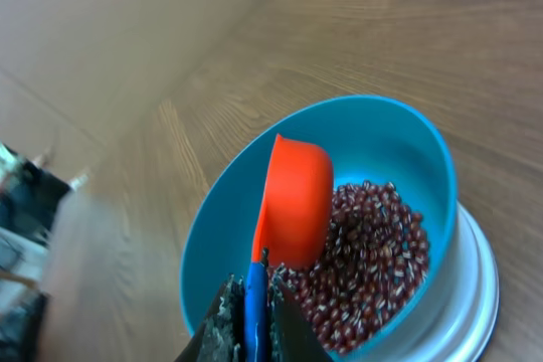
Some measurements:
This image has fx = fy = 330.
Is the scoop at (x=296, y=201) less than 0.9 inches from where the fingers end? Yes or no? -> no
